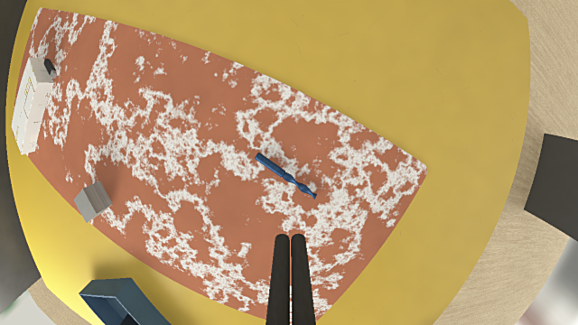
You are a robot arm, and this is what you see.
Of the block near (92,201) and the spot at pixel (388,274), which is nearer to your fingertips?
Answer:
That's the spot at pixel (388,274).
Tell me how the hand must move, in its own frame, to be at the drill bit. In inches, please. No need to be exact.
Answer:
Shift 0 in left, 1 in up and 3 in forward.
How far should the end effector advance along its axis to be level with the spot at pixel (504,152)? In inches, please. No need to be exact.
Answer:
3 in in the pointing direction.
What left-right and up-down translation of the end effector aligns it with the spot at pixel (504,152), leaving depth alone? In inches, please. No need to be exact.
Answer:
Just 11 in right and 2 in up.
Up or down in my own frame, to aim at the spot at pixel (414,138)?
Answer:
Up in the wrist-cam view.
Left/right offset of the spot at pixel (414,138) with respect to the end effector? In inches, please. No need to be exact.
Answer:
5 in right.
